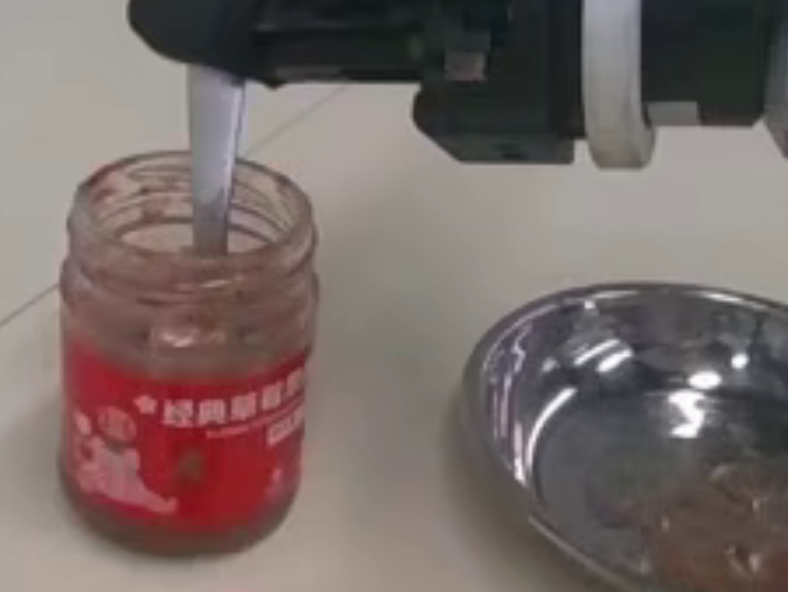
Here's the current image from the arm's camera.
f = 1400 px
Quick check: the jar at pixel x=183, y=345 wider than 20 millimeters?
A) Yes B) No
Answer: A) Yes
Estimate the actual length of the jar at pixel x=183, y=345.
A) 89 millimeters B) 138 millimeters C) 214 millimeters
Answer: A) 89 millimeters
